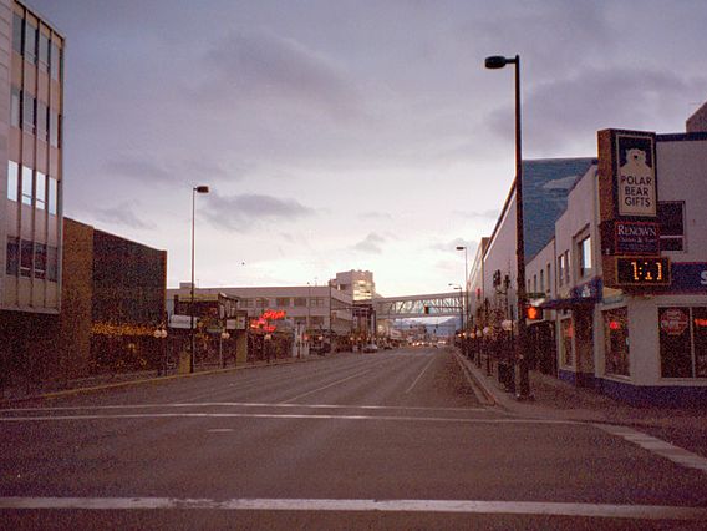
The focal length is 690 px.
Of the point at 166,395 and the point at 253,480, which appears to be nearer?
the point at 253,480

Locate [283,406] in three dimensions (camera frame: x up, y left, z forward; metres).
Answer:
(-4.39, 2.18, 21.31)

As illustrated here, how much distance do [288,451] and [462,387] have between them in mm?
20643

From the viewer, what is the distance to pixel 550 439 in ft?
47.5

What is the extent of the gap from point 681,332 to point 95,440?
17.2m

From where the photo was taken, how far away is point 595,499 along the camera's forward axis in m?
9.02

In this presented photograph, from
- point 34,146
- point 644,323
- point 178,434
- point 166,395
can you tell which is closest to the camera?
point 178,434

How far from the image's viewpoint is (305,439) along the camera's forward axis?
559 inches

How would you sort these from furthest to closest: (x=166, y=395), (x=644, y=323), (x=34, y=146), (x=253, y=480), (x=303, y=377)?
(x=303, y=377), (x=34, y=146), (x=166, y=395), (x=644, y=323), (x=253, y=480)

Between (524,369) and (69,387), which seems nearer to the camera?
(524,369)

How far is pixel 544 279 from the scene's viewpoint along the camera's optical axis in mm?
40677

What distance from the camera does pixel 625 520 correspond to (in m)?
7.99

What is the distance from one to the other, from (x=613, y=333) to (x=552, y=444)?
12.3 metres

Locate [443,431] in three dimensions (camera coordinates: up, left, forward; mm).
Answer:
(-3795, -2062, 15656)

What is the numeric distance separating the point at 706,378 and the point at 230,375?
29.7 meters

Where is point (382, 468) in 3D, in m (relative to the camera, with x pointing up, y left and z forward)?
(-3.27, -0.47, 11.10)

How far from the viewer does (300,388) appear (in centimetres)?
3002

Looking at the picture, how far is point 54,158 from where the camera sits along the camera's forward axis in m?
35.7

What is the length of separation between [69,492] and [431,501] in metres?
4.88

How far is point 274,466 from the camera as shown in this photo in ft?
36.6

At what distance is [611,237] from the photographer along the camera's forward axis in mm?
21330

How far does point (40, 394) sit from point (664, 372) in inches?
897

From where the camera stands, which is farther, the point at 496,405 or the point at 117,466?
the point at 496,405
